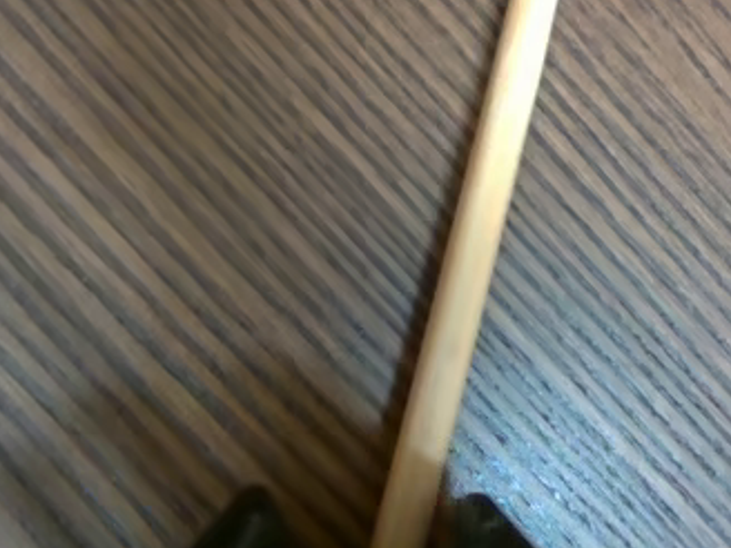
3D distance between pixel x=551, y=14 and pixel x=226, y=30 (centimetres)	4.8
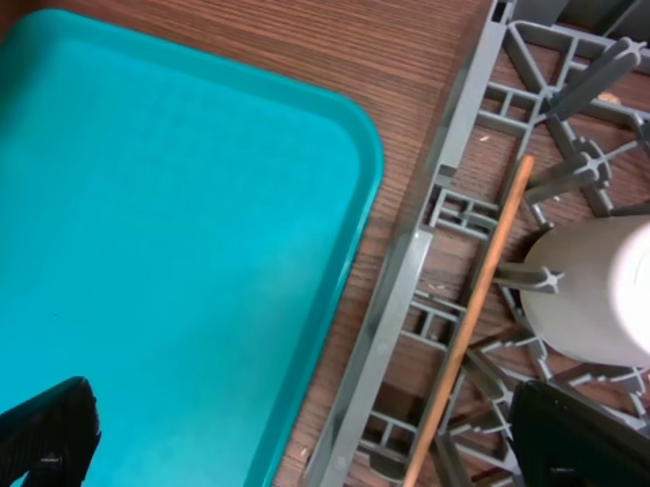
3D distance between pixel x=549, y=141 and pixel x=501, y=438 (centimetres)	18.5
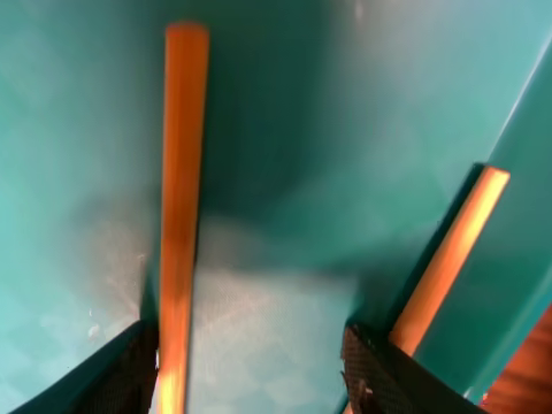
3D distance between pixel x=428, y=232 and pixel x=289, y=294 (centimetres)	3.5
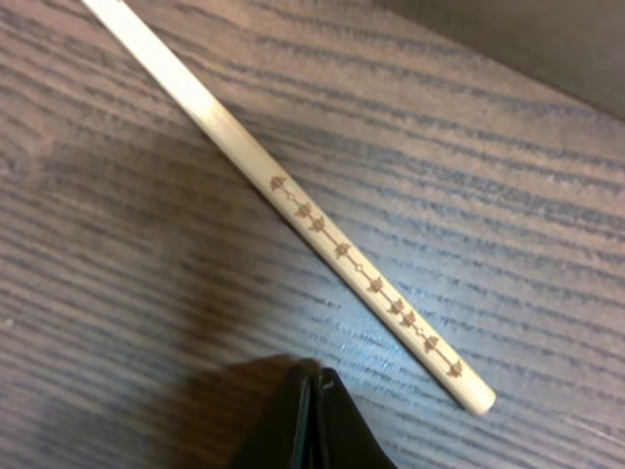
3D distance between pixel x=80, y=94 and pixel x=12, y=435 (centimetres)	8.0
